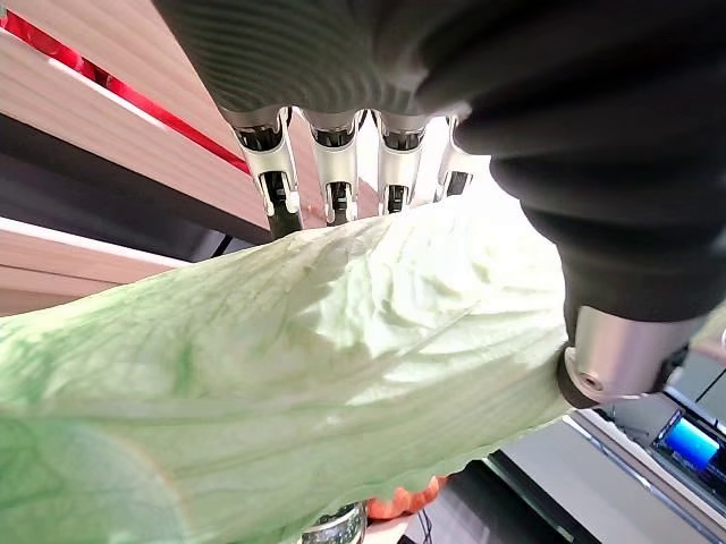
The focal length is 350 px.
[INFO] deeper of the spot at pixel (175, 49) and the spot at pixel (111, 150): spot at pixel (111, 150)
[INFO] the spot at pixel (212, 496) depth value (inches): 3.4
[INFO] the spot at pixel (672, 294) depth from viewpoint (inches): 2.5
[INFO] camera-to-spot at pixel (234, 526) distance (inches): 3.4
